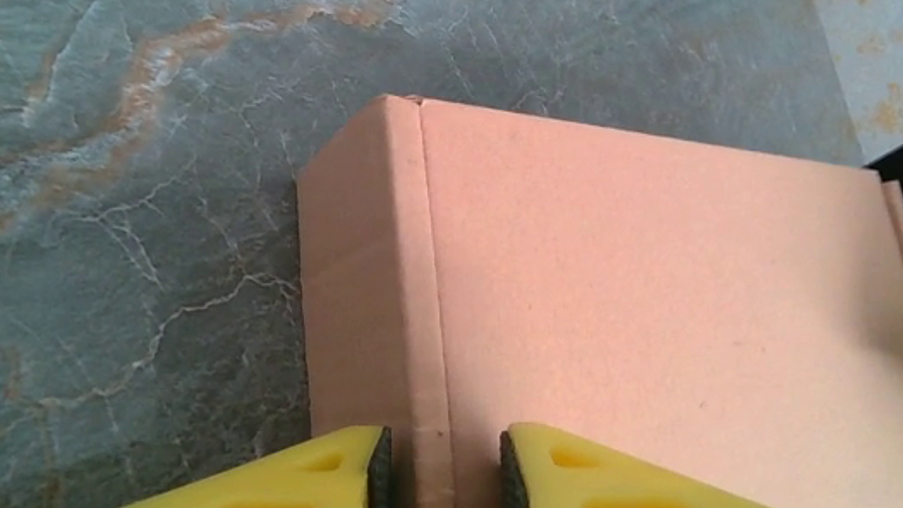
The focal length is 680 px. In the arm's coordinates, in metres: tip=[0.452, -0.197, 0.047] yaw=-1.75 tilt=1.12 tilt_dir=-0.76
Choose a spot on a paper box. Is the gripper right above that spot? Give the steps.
Paper box: pixel (649, 311)
Spot straight below the gripper: (443, 457)
Error right in the image: about 0.035 m
Error up in the image: about 0.024 m
Image right, in the arm's axes = (cos(yaw), sin(yaw)) = (cos(-1.75), sin(-1.75)) = (-0.178, -0.984)
Image up, in the arm's axes = (-sin(yaw), cos(yaw)) = (0.984, -0.178)
Move = error right * image right + error up * image up = 0.035 * (-0.178, -0.984) + 0.024 * (0.984, -0.178) = (0.017, -0.039) m
Target = tip + move = (0.452, -0.197) + (0.017, -0.039) = (0.469, -0.236) m
Length of the move = sqrt(0.017^2 + (-0.039)^2) = 0.043 m
Lined up (within 0.02 m)? 0.043 >= 0.02, so no
